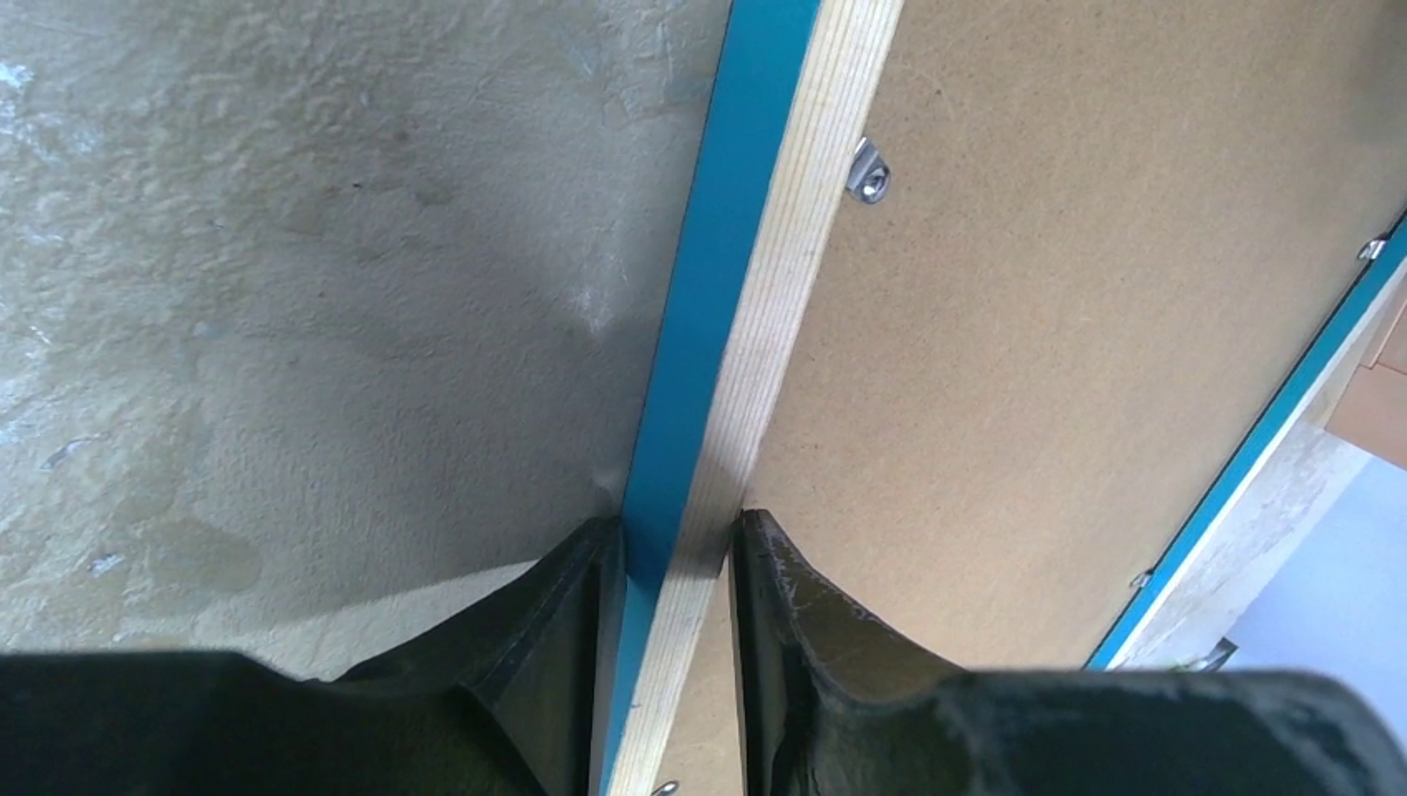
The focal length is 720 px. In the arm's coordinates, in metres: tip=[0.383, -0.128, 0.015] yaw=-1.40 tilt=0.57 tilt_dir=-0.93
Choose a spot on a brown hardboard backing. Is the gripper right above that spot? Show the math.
Brown hardboard backing: pixel (1077, 294)
Spot straight below the gripper: (676, 525)
Gap right in the image ≈ 0.119 m
Gap up in the image ≈ 0.026 m
Image right, in the arm's axes = (cos(yaw), sin(yaw)) = (cos(-1.40), sin(-1.40)) = (0.170, -0.985)
Image up, in the arm's axes = (-sin(yaw), cos(yaw)) = (0.985, 0.170)
Move = gap right × image right + gap up × image up = 0.119 × (0.170, -0.985) + 0.026 × (0.985, 0.170) = (0.046, -0.113) m
Target = tip + move = (0.383, -0.128) + (0.046, -0.113) = (0.429, -0.241) m
Length of the move = √(0.046² + (-0.113)²) = 0.122 m
Lined up (within 0.02 m)? 0.122 ≥ 0.02, so no
